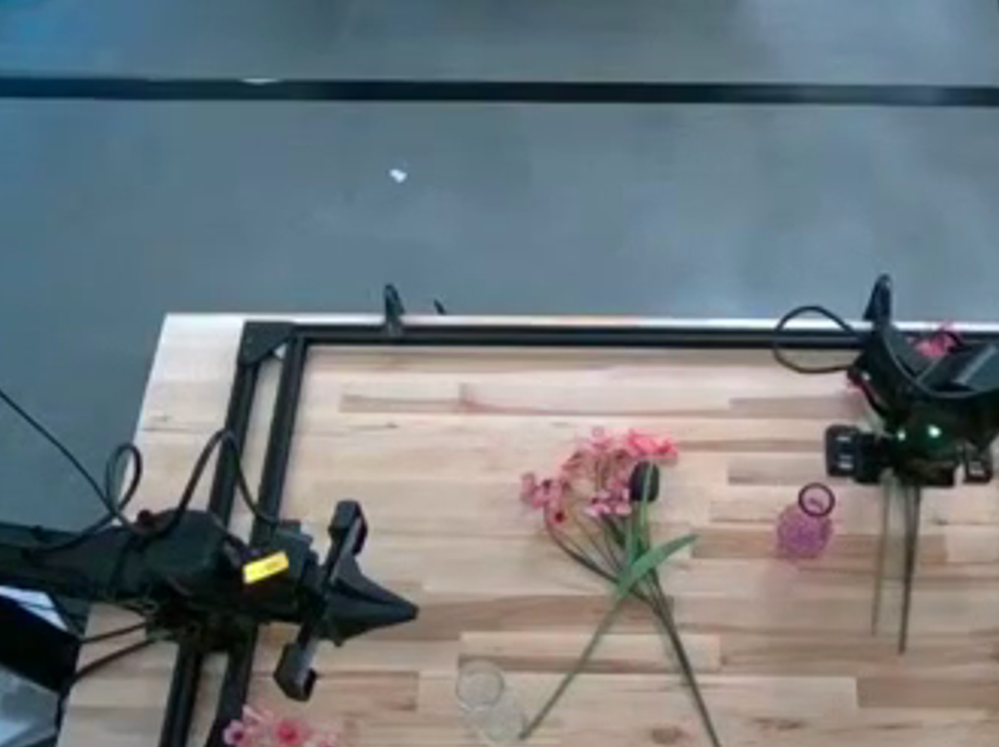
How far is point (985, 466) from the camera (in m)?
1.03
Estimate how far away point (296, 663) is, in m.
0.81
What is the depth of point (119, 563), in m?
0.86
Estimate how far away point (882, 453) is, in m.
1.02
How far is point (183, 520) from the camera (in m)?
0.80
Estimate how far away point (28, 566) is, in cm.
86.8
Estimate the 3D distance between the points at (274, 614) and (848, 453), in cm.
58.5
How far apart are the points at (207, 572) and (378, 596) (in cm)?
14.3
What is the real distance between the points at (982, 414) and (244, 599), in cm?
66.6
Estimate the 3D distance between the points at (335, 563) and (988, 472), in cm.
67.0
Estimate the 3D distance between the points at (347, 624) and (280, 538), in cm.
10.9
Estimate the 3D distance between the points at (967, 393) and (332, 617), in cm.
58.6
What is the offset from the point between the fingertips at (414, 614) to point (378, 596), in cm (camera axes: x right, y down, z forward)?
-3.2, -1.7, -0.5
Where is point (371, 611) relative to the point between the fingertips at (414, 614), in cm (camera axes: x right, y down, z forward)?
-3.5, -0.4, -1.3
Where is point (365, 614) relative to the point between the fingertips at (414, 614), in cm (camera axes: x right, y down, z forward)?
-4.0, -0.2, -1.6
